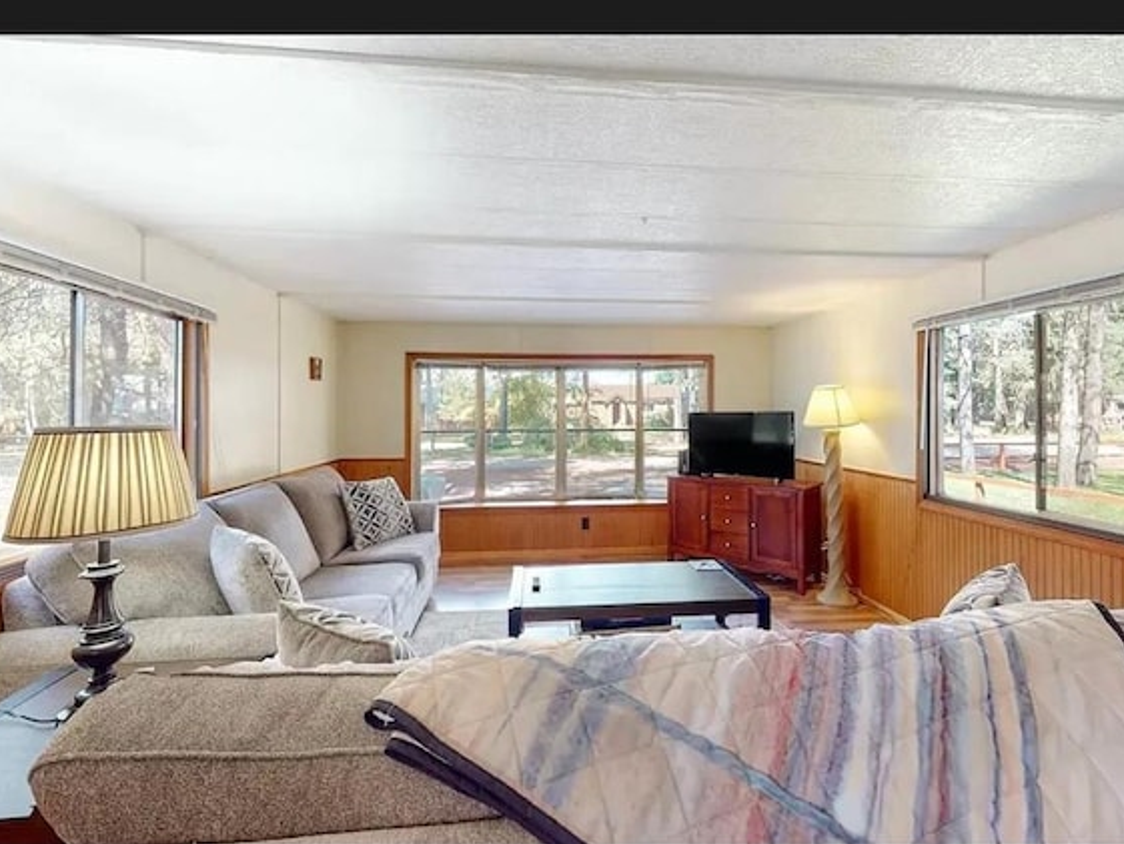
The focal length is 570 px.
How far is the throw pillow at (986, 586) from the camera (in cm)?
124.9
